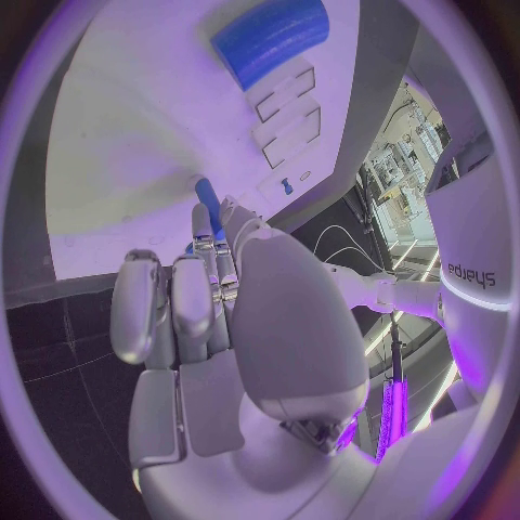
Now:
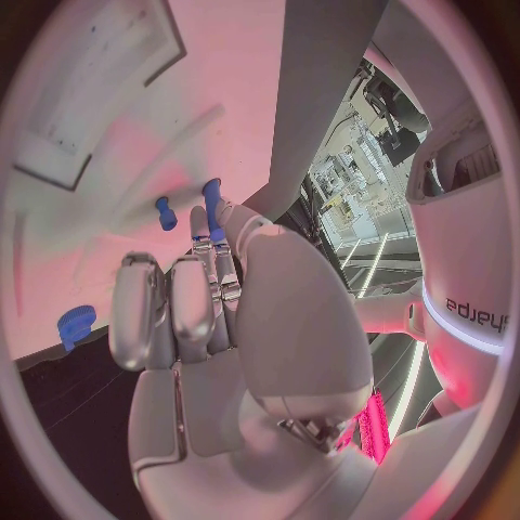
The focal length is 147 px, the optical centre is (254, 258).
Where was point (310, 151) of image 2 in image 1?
[361, 151]
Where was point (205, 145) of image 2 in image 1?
[306, 156]
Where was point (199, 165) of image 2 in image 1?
[302, 164]
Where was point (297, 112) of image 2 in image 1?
[351, 134]
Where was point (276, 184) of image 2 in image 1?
[337, 174]
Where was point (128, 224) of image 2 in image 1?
[263, 188]
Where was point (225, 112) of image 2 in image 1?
[317, 142]
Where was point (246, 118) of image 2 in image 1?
[325, 143]
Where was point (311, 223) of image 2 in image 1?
[364, 210]
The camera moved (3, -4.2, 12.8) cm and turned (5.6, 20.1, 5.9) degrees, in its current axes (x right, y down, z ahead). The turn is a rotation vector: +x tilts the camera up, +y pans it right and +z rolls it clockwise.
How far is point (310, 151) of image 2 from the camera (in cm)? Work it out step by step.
Match in image 1: (361, 151)
Lens distortion: too large to triangulate
Depth by eye: about 23.5 cm
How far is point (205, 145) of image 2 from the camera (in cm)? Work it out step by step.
Match in image 1: (306, 156)
Lens distortion: too large to triangulate
Depth by eye: about 9.2 cm
